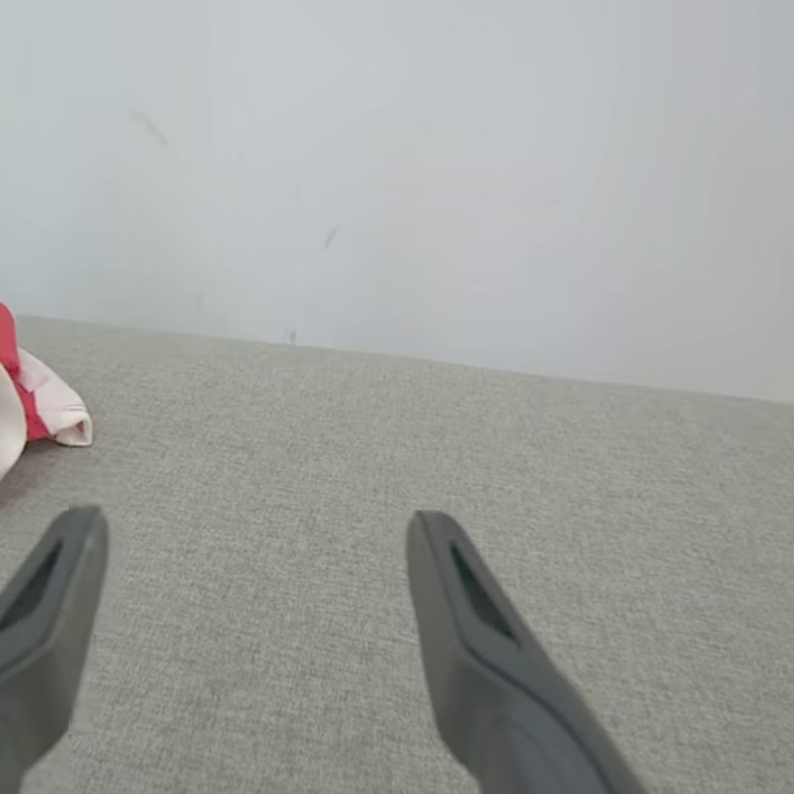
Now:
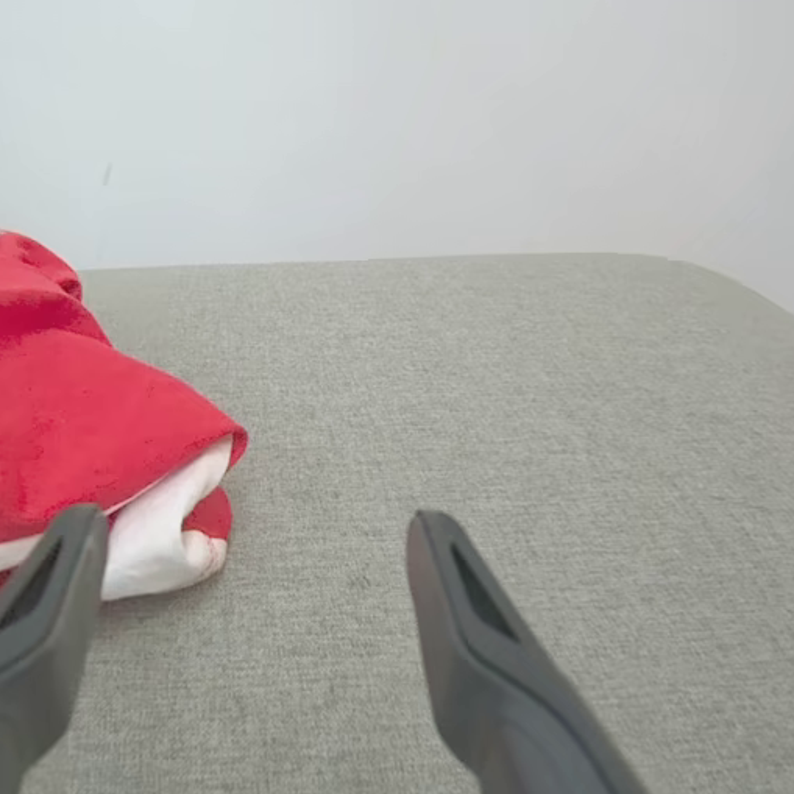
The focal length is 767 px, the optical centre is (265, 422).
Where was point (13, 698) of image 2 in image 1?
on the gripper
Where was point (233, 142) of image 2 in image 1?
[465, 221]
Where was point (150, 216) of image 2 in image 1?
[362, 282]
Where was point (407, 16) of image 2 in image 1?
[687, 116]
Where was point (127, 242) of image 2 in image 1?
[333, 304]
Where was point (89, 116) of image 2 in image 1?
[323, 175]
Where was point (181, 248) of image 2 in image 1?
[387, 319]
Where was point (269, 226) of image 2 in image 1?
[484, 312]
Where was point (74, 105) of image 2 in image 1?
[309, 162]
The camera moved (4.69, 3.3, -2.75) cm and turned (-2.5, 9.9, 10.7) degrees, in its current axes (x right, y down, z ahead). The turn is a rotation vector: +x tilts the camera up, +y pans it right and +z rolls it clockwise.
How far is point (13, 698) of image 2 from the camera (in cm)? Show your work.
Same point in image 1: it moves with the camera, so can't triangulate
Depth by eye: about 7.7 cm
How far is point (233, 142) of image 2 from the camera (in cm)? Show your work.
Same point in image 1: (465, 221)
Lens distortion: small
Without the rotation = (465, 221) rotated by (2.5, -9.9, -10.7) degrees = (288, 169)
Disparity in x = 288 - 233 = 55 px
Pixels from centre = 288 - 265 = 23 px
Depth = (focal length * move right - pixels from centre * move ahead) / disparity = (767 * 4.69 - 23 * (-2.75)) / 55 = (3597.23 - (-63.25)) / 55 = 3660.48 / 55 = 66.6 cm
